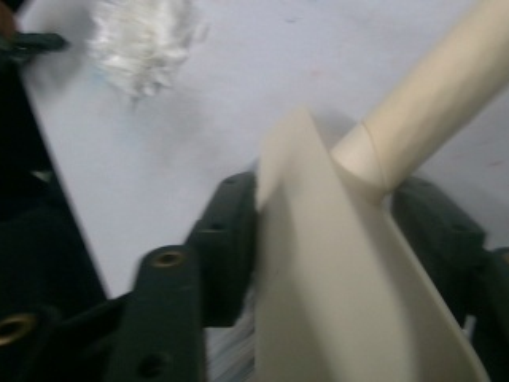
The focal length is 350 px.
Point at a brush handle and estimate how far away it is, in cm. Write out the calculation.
Location: (500, 37)
Edge pixels: (436, 46), (485, 100)
Span in the image = √((485 - 436)² + (100 - 46)²) = 73 px
Real span ≈ 1.7 cm
Depth = focal length × real span / span in the image = 350 × 1.7 / 73 = 8.2 cm
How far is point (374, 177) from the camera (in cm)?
9.2
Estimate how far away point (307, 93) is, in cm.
18.8
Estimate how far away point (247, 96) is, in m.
0.210
